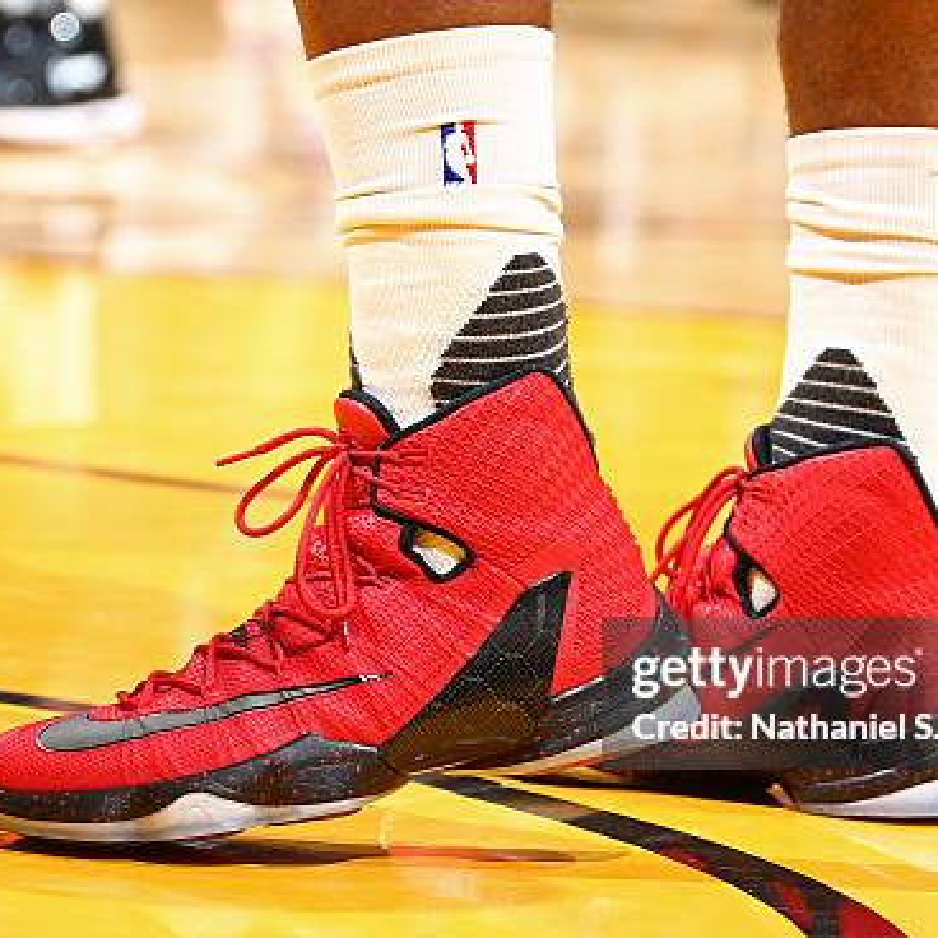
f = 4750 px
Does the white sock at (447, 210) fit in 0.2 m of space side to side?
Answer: yes
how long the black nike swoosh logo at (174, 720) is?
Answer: 0.16 m
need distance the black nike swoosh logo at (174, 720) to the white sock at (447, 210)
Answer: 0.26 m
